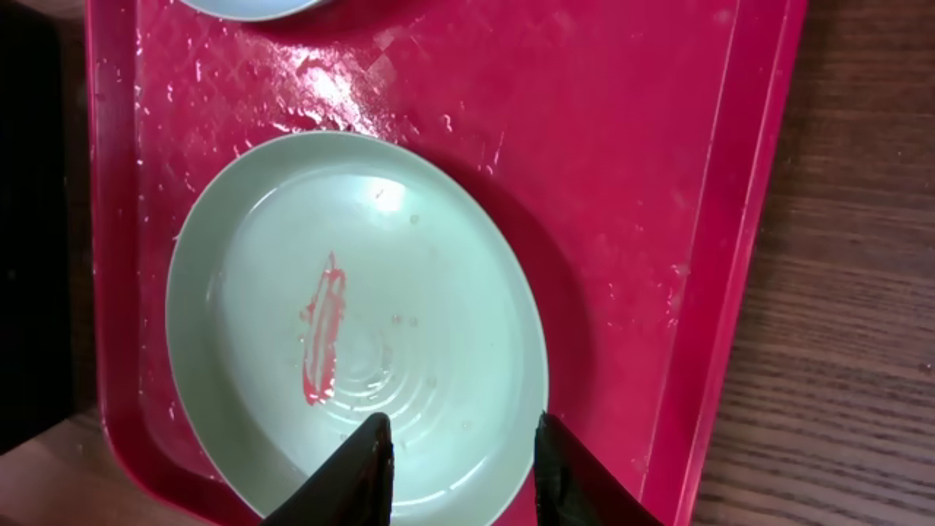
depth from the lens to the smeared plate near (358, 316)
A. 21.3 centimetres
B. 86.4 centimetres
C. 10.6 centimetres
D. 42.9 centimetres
A
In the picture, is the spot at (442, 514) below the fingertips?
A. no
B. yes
B
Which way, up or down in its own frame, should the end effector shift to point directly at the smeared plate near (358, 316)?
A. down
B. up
A
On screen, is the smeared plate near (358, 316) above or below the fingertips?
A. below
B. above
B
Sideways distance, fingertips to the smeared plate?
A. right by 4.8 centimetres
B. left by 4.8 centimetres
B
